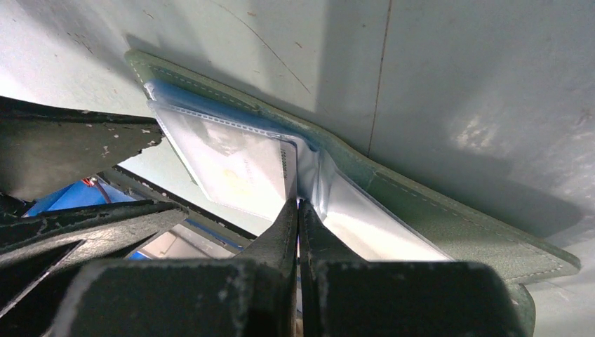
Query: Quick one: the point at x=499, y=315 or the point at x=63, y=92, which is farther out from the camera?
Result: The point at x=63, y=92
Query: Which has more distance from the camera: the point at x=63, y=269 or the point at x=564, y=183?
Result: The point at x=63, y=269
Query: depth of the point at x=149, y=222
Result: ~0.118 m
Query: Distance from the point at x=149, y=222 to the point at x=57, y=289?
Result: ~0.045 m
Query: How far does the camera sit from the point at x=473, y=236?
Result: ~0.094 m
